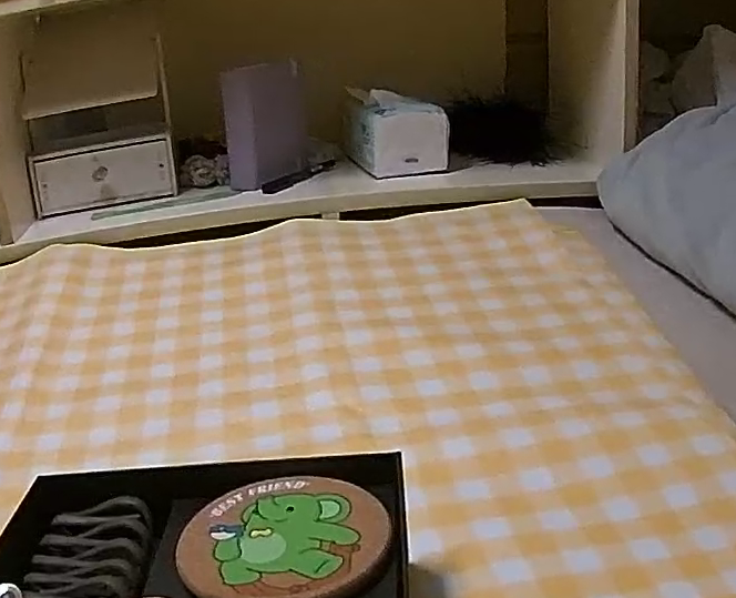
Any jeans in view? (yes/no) no
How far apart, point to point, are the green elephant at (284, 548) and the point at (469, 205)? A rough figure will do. about 25 in
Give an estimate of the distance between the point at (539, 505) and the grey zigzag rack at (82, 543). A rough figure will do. about 10 in
